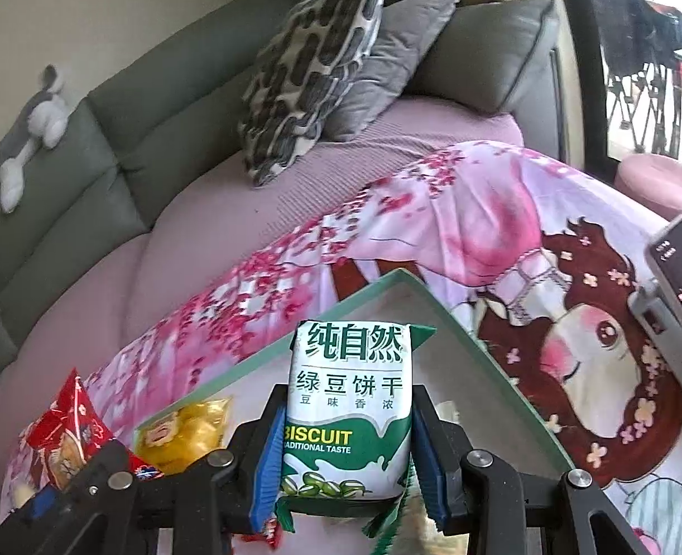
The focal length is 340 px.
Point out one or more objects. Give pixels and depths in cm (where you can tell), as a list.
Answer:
- stand (672, 345)
- yellow packet (186, 431): 21.7 cm

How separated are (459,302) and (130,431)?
1.179 feet

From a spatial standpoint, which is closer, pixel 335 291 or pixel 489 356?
pixel 489 356

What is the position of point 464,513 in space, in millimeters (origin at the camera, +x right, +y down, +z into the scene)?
(28, 53, 60)

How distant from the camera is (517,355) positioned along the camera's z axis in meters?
0.20

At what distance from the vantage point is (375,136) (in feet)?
1.73

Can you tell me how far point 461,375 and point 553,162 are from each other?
286 mm

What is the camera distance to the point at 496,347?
0.21 metres

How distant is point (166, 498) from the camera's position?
0.06 metres

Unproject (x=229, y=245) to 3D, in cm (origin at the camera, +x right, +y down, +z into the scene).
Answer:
(-16.1, -4.8, 47.9)

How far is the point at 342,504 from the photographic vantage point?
0.305 ft

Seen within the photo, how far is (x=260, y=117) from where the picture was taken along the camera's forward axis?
53.5 centimetres

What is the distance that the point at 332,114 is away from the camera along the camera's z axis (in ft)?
1.75

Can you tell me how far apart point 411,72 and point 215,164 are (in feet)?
1.90

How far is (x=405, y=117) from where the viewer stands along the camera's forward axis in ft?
1.78

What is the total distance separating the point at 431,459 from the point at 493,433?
4.83 inches

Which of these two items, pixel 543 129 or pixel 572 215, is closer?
pixel 572 215
